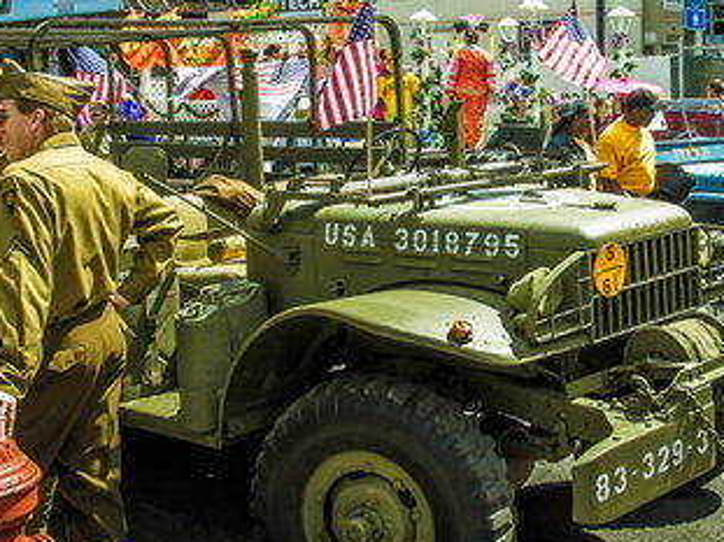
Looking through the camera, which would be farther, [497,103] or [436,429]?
[497,103]

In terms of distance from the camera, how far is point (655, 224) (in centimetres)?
492

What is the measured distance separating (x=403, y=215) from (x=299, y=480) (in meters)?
1.18

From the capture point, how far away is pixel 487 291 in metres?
4.76

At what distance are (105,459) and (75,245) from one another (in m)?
0.78

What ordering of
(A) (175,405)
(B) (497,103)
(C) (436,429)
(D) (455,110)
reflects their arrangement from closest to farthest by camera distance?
(C) (436,429)
(A) (175,405)
(D) (455,110)
(B) (497,103)

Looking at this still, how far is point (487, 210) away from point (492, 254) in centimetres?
32

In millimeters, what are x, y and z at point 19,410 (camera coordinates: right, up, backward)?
(-1135, -458, -4158)

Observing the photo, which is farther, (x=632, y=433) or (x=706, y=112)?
(x=706, y=112)

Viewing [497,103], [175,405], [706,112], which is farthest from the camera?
[497,103]

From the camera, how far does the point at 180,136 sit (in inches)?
268

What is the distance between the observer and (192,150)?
22.1ft

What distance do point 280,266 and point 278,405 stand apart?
61 cm

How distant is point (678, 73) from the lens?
871 inches

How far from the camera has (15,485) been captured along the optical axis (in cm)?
307

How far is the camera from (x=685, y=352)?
186 inches

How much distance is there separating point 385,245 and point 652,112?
4.63m

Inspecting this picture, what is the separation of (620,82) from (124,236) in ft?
42.5

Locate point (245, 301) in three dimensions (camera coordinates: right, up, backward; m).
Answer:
(-0.49, -0.12, -5.18)

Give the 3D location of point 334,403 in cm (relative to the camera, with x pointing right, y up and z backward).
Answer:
(-10, -48, -445)

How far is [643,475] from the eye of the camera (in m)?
4.19

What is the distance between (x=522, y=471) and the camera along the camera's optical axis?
4.96m

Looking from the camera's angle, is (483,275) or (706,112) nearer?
(483,275)
